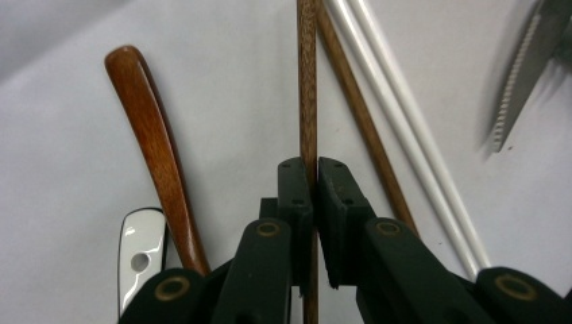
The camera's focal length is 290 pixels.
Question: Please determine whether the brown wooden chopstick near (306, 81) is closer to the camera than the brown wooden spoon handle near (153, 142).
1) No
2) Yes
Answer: 2

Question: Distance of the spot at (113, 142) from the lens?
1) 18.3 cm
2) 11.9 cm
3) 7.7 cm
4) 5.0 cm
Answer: 2

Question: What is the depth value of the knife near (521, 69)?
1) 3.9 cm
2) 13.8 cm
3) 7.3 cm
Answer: 2

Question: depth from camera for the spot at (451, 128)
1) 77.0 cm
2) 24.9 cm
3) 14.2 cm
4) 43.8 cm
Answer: 3

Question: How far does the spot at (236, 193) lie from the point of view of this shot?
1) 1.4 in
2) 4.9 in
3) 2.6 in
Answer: 2

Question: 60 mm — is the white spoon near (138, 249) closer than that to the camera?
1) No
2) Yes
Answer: 1

